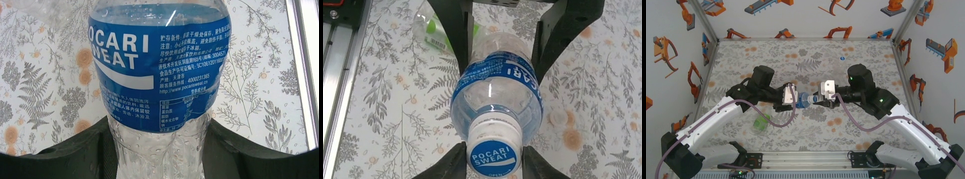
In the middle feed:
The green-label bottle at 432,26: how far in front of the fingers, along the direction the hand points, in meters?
Still 0.296m.
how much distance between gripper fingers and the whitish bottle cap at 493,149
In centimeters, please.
The gap is 1.3cm.
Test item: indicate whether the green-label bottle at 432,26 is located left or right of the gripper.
Looks like left.
